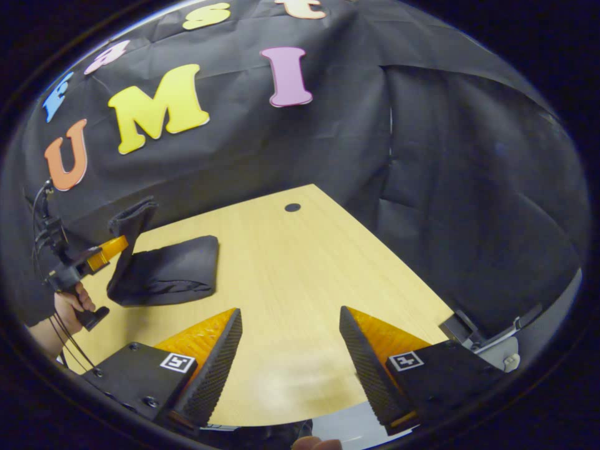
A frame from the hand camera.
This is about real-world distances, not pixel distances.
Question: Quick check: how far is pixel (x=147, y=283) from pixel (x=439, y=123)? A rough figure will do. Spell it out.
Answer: one hundred eight centimetres

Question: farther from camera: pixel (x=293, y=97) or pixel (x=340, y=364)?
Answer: pixel (x=293, y=97)

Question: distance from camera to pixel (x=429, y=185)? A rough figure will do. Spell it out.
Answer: seventy-two centimetres

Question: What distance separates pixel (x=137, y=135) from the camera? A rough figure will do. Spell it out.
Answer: forty-five centimetres

